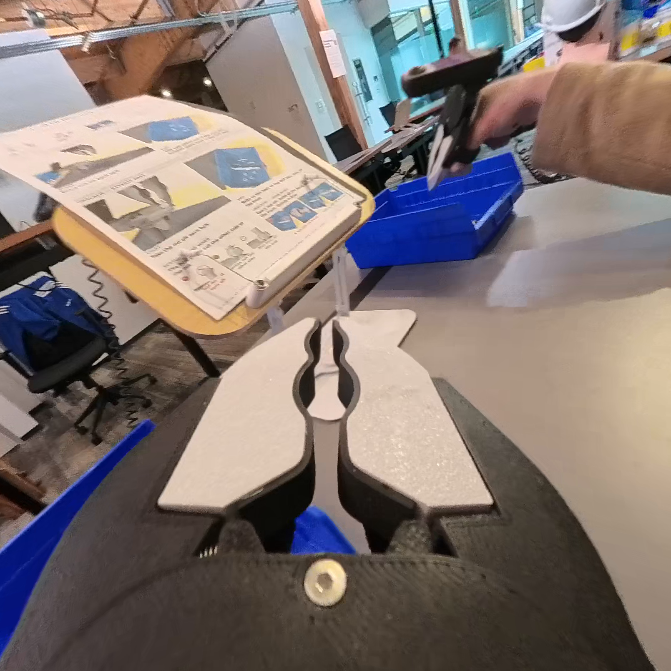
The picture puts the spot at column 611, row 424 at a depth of 0.26 metres.
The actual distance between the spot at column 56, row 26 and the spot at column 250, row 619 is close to 5.56 metres.
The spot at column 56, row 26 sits 3.54 metres from the camera.
